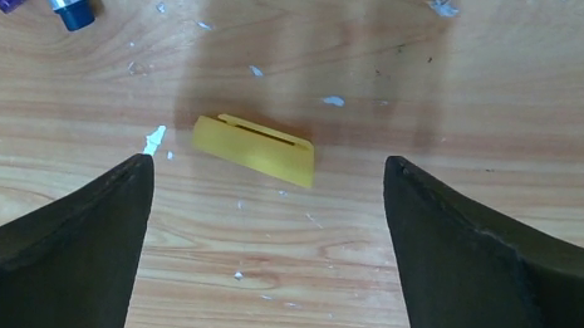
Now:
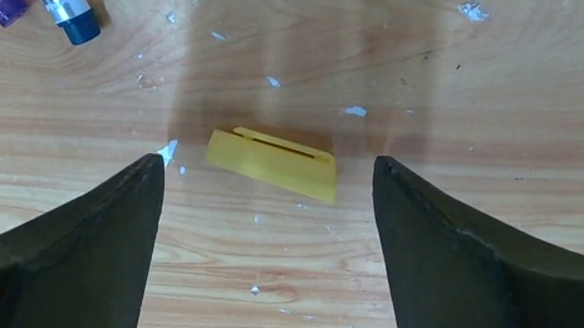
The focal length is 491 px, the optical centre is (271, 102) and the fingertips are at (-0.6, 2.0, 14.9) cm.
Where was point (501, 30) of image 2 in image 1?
[470, 26]
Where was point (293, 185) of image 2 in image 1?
[274, 171]
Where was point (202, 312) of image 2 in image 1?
[188, 296]
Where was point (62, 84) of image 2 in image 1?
[58, 70]
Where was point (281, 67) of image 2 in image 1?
[264, 57]
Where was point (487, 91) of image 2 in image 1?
[458, 84]
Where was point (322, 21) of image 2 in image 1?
[301, 14]
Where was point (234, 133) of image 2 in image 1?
[218, 119]
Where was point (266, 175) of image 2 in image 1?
[249, 161]
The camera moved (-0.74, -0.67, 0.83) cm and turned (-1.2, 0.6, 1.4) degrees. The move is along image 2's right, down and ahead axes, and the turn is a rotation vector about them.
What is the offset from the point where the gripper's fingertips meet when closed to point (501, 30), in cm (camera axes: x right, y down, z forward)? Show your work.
In image 1: (470, 26)
Lens distortion: small
Corrected for the turn = (470, 26) rotated by (1.2, -0.6, -1.4) degrees = (463, 11)
Disparity in x = 463 - 501 = -38 px
Pixels from centre = 463 - 271 = 192 px
Depth = (focal length * move right - pixels from centre * move ahead) / disparity = (491 * (-0.74) - 192 * 0.83) / (-38) = (-363.34 - 159.36) / (-38) = -522.7 / (-38) = 13.8 cm
Right of the camera = (x - centre x) * depth / focal length = (501 - 271) * 13.8 / 491 = 6.5 cm
Down from the camera = (y - centre y) * depth / focal length = (30 - 102) * 13.8 / 491 = -2.0 cm
From the fingertips = (right, down, depth) - fingertips = (6.5, -2.0, 13.8) - (-0.6, 2.0, 14.9) = (7.1, -4.0, -1.1) cm
Between the fingers? no
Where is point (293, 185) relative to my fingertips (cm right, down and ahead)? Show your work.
In image 1: (274, 171)
Lens distortion: small
Corrected for the turn = (274, 171) rotated by (1.2, -0.6, -1.4) degrees = (270, 161)
Disparity in y = 161 - 185 = -24 px
Pixels from centre = 161 - 102 = 59 px
Depth = (focal length * move down - pixels from centre * move ahead) / disparity = (491 * (-0.67) - 59 * 0.83) / (-24) = (-328.97 - 48.97) / (-24) = -377.94 / (-24) = 15.7 cm
Right of the camera = (x - centre x) * depth / focal length = (293 - 271) * 15.7 / 491 = 0.7 cm
Down from the camera = (y - centre y) * depth / focal length = (185 - 102) * 15.7 / 491 = 2.7 cm
From the fingertips = (right, down, depth) - fingertips = (0.7, 2.7, 15.7) - (-0.6, 2.0, 14.9) = (1.3, 0.7, 0.8) cm
Between the fingers? maybe
